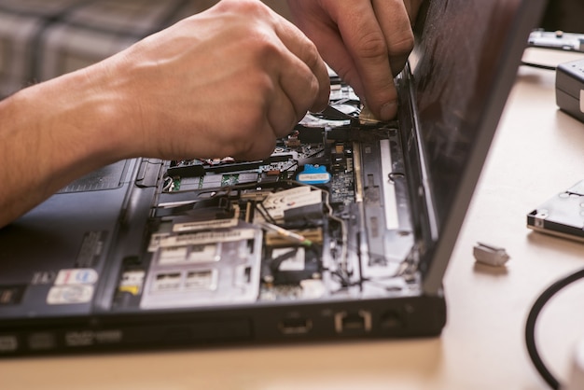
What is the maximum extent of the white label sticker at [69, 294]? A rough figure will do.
It comes to about 2 centimetres.

